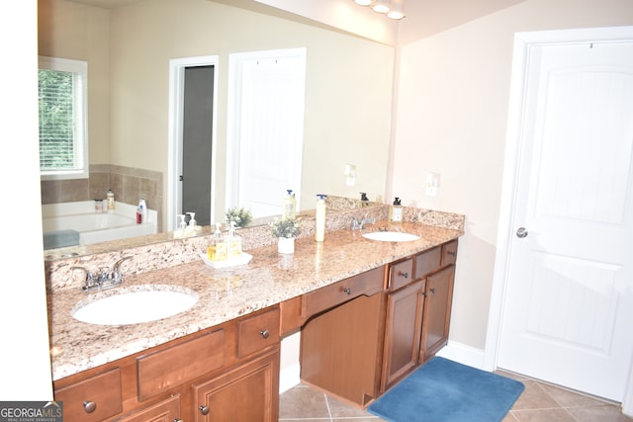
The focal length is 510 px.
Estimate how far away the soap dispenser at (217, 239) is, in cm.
215.2
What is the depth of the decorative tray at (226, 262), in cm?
217.4
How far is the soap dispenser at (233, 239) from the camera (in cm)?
221.5
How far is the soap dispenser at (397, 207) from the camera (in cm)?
346.3
